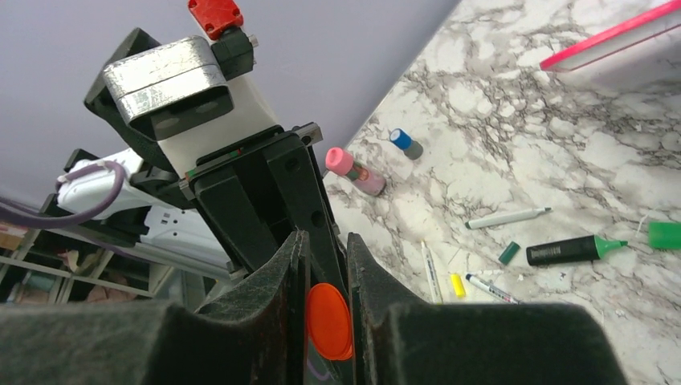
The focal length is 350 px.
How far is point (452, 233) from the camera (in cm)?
52.3
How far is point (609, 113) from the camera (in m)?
0.433
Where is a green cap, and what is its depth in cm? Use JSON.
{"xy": [662, 230], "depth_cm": 34.0}
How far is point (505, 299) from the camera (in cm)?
42.5
